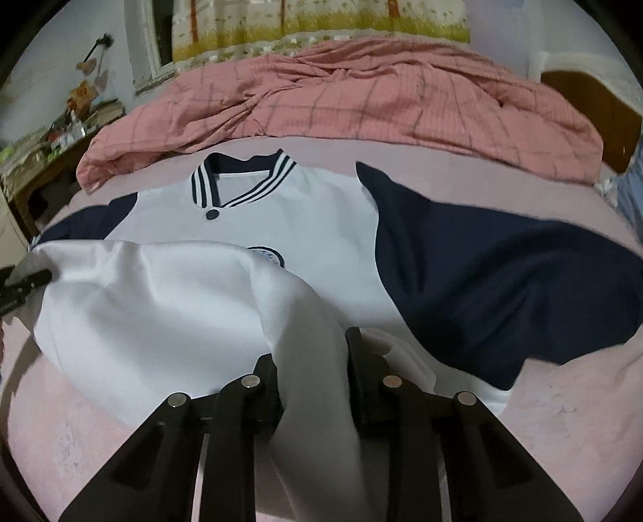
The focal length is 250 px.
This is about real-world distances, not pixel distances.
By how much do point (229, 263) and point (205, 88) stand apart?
0.622 meters

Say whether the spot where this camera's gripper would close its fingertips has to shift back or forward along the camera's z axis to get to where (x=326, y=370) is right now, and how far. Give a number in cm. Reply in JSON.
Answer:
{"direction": "back", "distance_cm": 4.2}

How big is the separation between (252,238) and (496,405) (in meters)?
0.262

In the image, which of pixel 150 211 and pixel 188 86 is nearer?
pixel 150 211

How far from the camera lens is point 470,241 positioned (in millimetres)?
197

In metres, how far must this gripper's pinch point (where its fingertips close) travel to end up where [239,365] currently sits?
0.058

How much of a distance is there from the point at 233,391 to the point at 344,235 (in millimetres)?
191

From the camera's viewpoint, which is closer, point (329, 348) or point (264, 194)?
point (329, 348)

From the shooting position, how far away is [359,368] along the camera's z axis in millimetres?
88

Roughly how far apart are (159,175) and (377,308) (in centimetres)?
55.3

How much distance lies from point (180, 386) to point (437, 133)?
0.527 m

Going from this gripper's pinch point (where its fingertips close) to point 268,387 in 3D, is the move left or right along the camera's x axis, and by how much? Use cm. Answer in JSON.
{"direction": "left", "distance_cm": 2.0}

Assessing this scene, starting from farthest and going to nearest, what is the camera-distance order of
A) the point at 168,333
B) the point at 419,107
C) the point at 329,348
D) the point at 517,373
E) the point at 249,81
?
the point at 249,81 → the point at 419,107 → the point at 168,333 → the point at 517,373 → the point at 329,348

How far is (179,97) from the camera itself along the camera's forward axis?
1.500 ft

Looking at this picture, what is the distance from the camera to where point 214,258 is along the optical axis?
15.0cm

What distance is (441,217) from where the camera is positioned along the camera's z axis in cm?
23.2

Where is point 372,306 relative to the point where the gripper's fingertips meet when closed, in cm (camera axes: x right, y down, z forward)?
(3.7, -1.0, 4.8)

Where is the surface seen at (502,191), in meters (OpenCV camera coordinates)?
(0.279, -0.122, 0.290)

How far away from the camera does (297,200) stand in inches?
11.58

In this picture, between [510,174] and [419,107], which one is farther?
[419,107]

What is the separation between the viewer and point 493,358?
0.132 m

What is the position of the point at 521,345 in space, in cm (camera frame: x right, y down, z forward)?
(14.7, 5.4, 13.1)

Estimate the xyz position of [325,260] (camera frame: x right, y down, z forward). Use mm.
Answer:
(4, -9, 218)

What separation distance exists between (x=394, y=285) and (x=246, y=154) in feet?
1.323

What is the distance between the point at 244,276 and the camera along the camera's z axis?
0.486 ft

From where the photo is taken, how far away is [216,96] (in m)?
0.478

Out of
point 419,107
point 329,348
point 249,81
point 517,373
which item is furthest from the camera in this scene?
point 249,81
